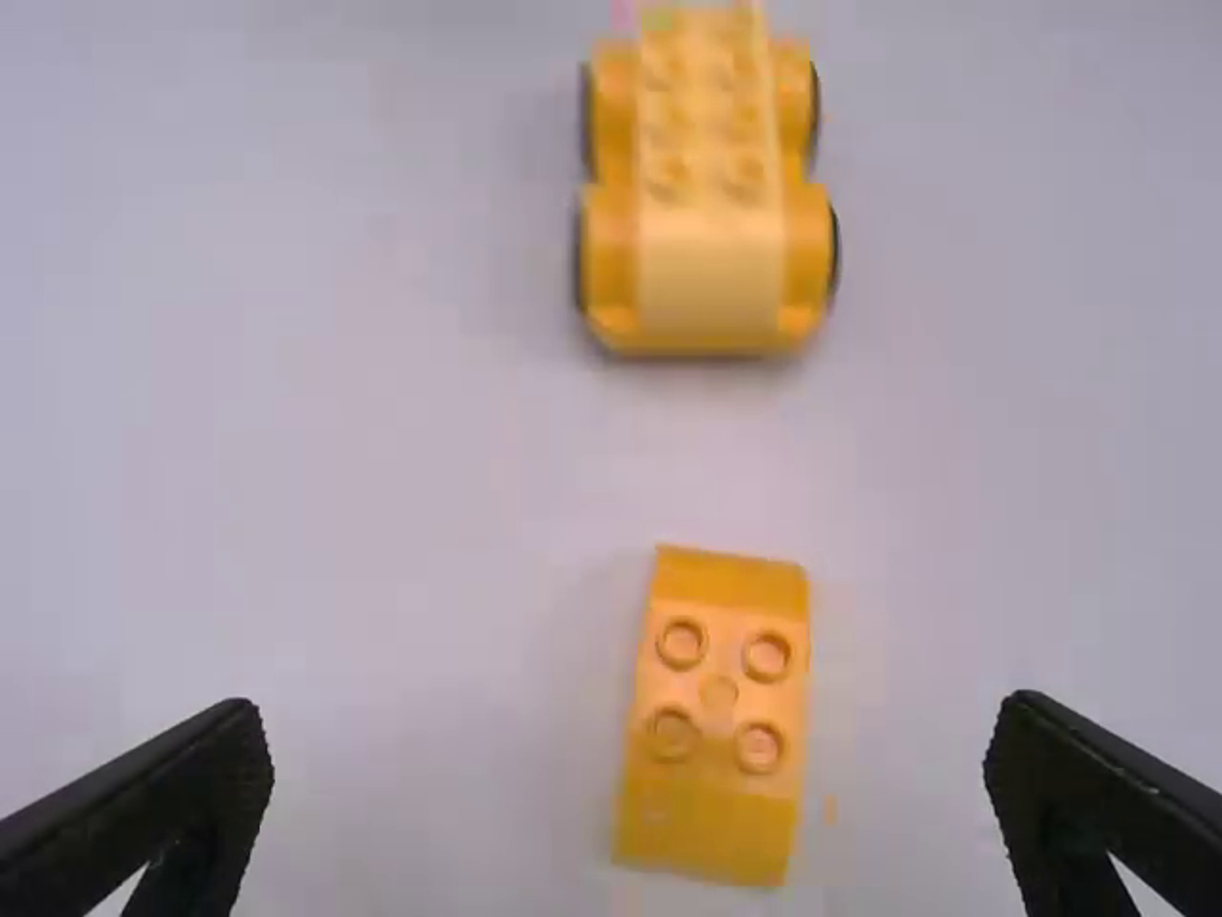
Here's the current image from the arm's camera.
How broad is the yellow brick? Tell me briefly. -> 0.031 meters wide.
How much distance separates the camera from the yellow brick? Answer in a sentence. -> The camera is 0.131 meters from the yellow brick.
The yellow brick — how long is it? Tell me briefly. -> 0.059 meters end to end.
